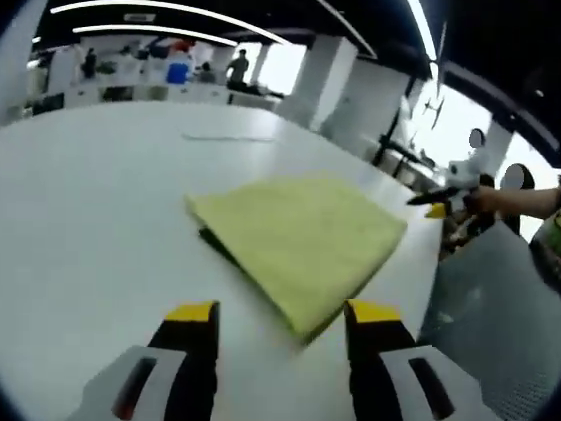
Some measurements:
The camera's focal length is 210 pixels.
Prompt: How much further away from here is the spot at pixel <226, 39> than the folded yellow garment at <302, 241>?
A: 386 in B: 185 in
Response: B

Prompt: Work out how far the spot at pixel <226, 39> is from the folded yellow garment at <302, 241>.
A: 168 in B: 511 in C: 293 in D: 96 in
Response: C

Prompt: What's the depth to the spot at pixel <120, 165>?
A: 12 in B: 7 in C: 20 in D: 35 in
Response: A

Prompt: What's the camera's distance to the spot at pixel <244, 110>?
A: 43 in B: 73 in C: 124 in D: 210 in
Response: A

Prompt: camera to the spot at pixel <244, 121> distance pls
A: 64 in B: 127 in C: 16 in D: 33 in
Response: D

Prompt: does the spot at pixel <366, 124> sit closer to the lens than the spot at pixel <454, 179> does
A: Yes B: No
Response: B

